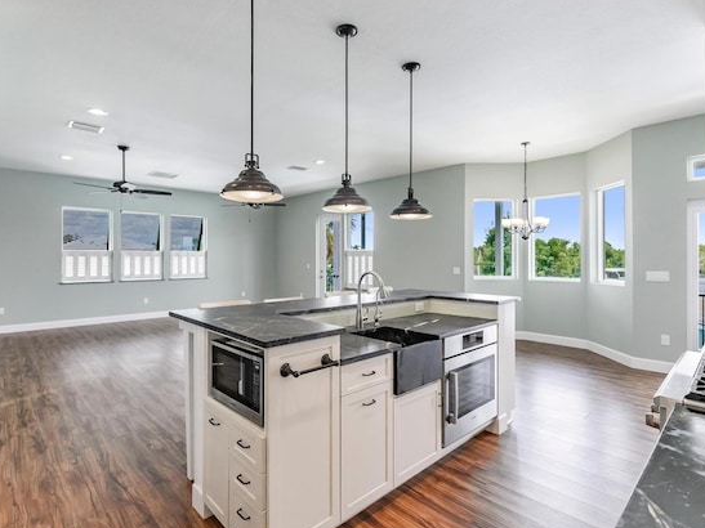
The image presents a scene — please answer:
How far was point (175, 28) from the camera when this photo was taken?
99.9 inches

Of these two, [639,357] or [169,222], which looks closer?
[639,357]

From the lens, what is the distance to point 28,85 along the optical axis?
3.32 m

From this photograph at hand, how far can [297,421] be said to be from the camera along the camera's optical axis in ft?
5.77

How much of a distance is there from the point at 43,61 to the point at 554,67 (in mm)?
4075

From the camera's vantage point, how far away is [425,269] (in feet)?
22.6

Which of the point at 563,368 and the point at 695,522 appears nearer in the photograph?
the point at 695,522

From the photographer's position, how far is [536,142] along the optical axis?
5.28 m

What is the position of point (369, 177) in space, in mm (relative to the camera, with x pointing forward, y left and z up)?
(7423, -315, 1688)

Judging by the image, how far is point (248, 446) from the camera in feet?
5.75

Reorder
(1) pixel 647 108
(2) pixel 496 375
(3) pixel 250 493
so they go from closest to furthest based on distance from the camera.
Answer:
(3) pixel 250 493 → (2) pixel 496 375 → (1) pixel 647 108

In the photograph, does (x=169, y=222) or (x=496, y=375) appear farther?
(x=169, y=222)

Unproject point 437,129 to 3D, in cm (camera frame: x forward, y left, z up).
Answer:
(464, -102, 163)

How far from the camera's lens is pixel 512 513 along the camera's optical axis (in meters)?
2.16

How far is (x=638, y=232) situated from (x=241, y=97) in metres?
4.93

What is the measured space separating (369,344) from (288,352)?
665mm

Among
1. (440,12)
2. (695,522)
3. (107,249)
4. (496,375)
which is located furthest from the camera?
(107,249)

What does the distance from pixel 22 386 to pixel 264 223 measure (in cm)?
661

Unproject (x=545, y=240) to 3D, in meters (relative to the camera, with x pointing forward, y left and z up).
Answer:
(6.35, -3.15, 0.39)

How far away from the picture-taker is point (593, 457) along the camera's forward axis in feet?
9.00

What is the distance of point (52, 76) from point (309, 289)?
21.5 feet

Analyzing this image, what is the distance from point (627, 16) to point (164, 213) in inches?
329

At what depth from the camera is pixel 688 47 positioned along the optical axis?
2863mm
